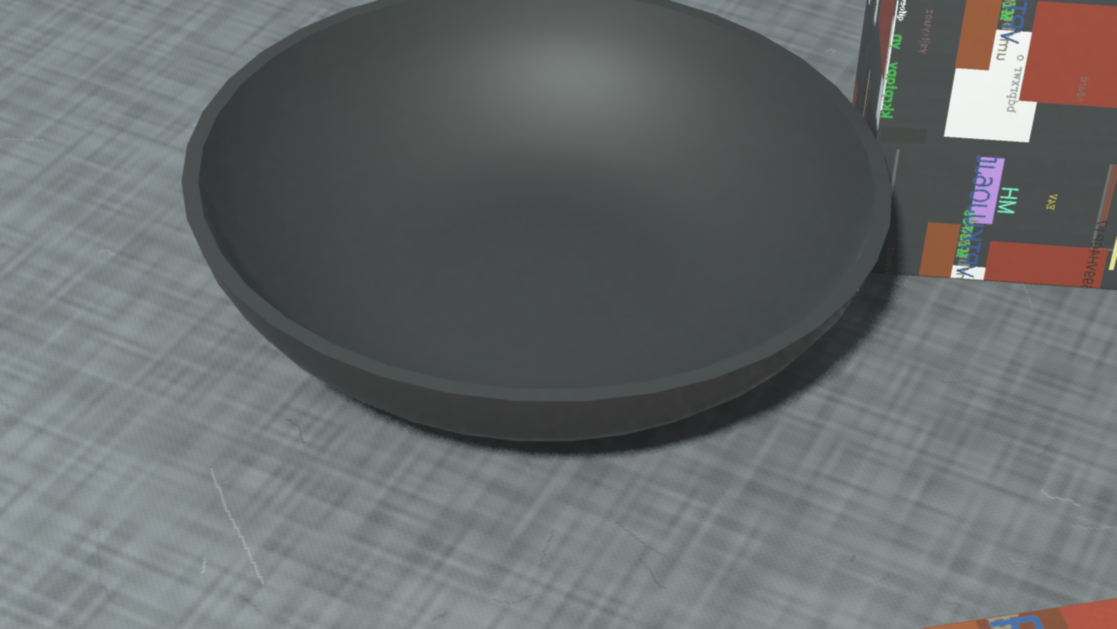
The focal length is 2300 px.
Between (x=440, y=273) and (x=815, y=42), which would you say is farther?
(x=815, y=42)

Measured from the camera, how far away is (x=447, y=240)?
0.449m

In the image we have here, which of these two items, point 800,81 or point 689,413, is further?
point 800,81

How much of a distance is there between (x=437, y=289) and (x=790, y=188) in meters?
0.071

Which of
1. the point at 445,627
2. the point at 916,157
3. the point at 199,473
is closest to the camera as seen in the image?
the point at 445,627

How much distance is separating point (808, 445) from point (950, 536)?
32mm

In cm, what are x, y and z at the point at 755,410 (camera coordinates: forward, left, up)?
(42.0, -3.6, -1.8)

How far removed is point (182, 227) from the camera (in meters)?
0.456

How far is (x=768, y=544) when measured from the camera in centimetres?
39.4

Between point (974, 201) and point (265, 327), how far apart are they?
0.141 meters

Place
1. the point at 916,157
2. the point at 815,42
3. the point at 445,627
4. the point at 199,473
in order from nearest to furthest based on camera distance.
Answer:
the point at 445,627
the point at 199,473
the point at 916,157
the point at 815,42

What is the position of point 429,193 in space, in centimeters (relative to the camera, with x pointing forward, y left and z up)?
(46.0, 2.6, 2.4)

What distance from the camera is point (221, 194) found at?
1.392 ft

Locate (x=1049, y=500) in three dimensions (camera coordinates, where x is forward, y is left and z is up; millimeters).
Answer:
(405, -86, -33)

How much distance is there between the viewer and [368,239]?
448 millimetres

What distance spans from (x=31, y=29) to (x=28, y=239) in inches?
3.00

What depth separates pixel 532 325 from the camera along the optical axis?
1.412 feet

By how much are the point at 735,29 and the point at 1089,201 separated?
0.077 m

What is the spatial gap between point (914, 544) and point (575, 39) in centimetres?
13.5

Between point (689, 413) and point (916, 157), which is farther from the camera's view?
point (916, 157)

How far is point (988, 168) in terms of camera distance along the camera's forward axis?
1.426 feet

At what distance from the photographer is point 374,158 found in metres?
0.459

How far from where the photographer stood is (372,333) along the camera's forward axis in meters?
0.427
